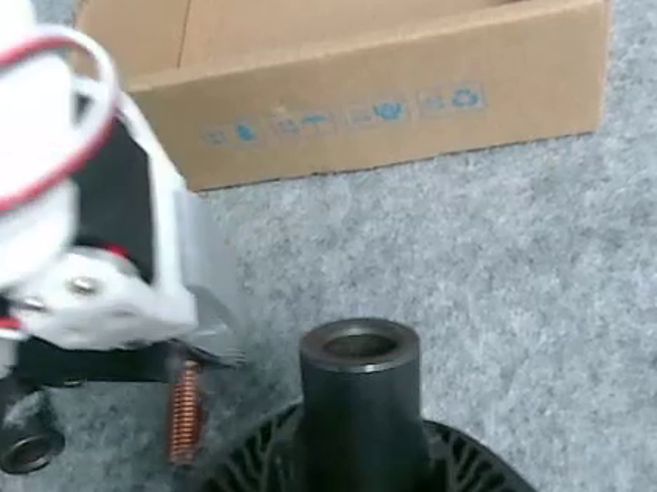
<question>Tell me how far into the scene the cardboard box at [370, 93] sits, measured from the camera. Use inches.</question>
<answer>approximately 7.8 inches</answer>
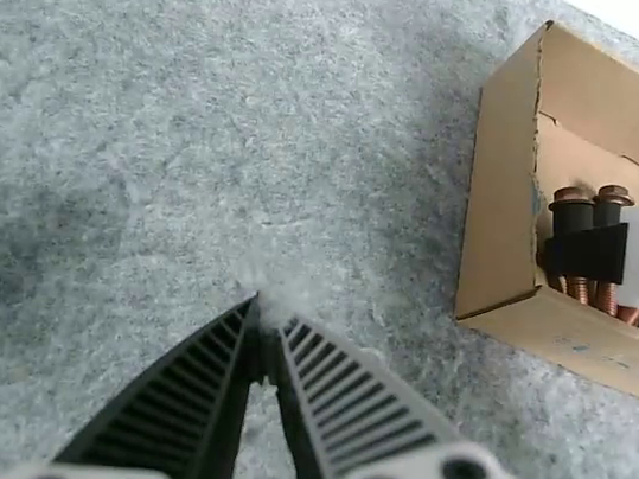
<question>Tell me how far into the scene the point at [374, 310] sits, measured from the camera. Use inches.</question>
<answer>approximately 9.0 inches</answer>
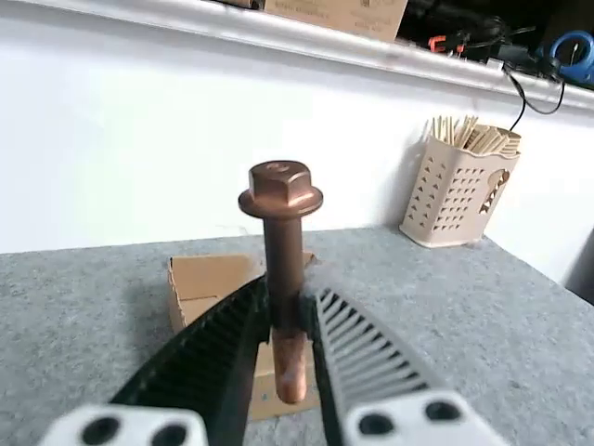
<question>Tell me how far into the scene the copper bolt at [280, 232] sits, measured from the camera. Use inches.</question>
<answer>approximately 4.5 inches</answer>
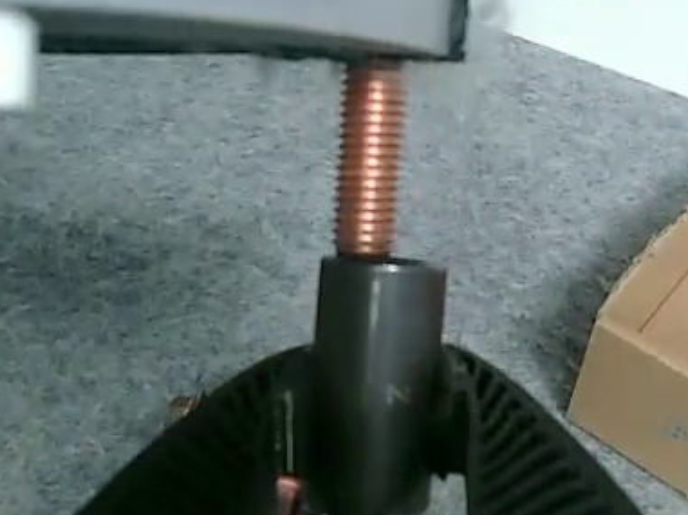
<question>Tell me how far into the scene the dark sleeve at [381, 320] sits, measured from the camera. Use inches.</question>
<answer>approximately 4.4 inches</answer>
